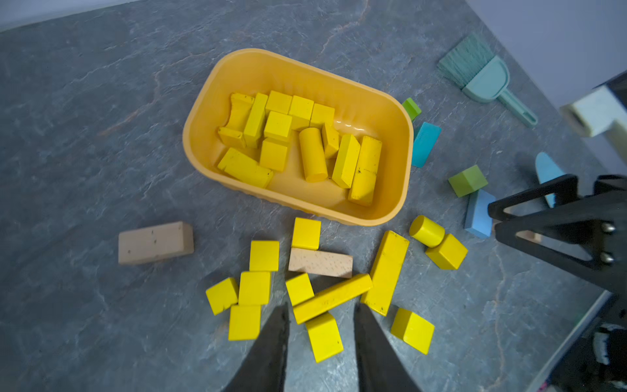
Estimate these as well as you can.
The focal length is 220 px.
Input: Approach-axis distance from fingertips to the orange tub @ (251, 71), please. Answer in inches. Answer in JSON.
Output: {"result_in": 10.1}
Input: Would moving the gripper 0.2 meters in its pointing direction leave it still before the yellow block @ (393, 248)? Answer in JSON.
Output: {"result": false}
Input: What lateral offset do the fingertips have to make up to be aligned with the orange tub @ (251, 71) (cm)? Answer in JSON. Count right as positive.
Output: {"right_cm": -8.3}
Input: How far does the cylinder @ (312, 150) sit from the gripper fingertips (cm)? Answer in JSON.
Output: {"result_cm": 20.9}
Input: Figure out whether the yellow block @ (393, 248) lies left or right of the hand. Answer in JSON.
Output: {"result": "right"}
